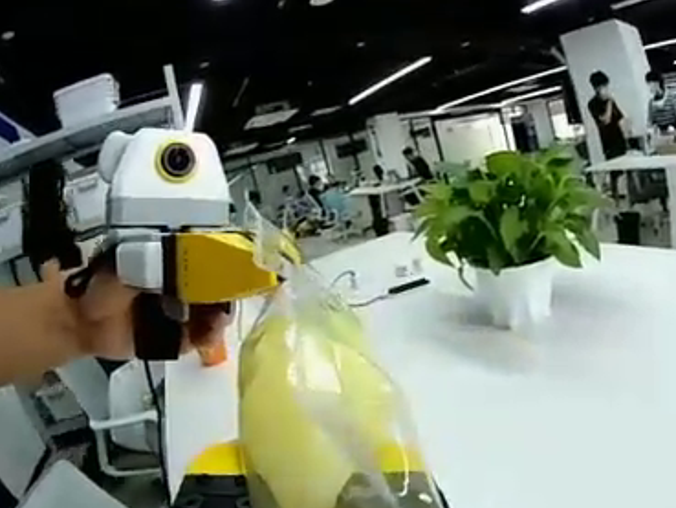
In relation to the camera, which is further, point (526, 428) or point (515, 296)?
point (515, 296)

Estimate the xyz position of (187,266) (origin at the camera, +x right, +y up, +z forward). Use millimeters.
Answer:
(-56, -5, 137)

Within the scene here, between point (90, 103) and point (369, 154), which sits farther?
point (369, 154)

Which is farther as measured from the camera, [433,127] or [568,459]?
[433,127]

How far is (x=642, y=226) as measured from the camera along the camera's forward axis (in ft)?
9.008

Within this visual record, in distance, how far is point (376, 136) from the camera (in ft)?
17.521

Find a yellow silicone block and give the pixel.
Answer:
(305, 446)

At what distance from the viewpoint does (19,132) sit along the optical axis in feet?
8.338

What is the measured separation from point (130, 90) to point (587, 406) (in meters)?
4.484

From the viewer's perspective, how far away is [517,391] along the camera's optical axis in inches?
18.91

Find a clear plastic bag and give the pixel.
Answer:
(354,382)

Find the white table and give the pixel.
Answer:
[675,437]

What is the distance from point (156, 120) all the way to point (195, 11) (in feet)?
4.144

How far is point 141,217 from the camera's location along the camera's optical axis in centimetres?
19.8

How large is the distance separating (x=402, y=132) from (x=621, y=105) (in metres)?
3.192

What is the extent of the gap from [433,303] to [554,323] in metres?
0.322

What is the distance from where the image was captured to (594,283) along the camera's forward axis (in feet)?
2.363

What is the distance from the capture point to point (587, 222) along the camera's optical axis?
57.1 cm

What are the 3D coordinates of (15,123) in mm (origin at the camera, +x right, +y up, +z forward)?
(-2957, 1251, 2500)

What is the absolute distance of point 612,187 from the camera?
10.073 ft
